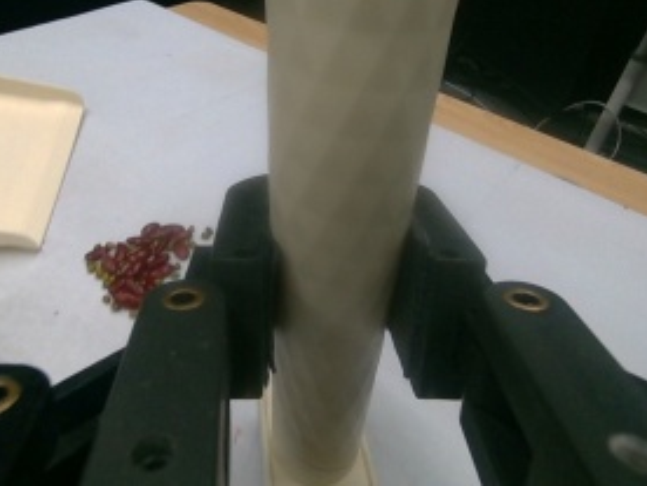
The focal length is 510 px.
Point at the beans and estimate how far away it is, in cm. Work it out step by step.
Location: (141, 259)
Endpoints: (105, 285), (192, 231)
Size in pixels = sqrt((192 - 105)**2 + (285 - 231)**2) = 102 px
Real size ~ 6.3 cm
Depth = focal length * real size / size in pixels = 510 * 6.3 / 102 = 31.5 cm
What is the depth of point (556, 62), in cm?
164.2
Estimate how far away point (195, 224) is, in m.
0.334
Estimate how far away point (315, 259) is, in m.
0.083
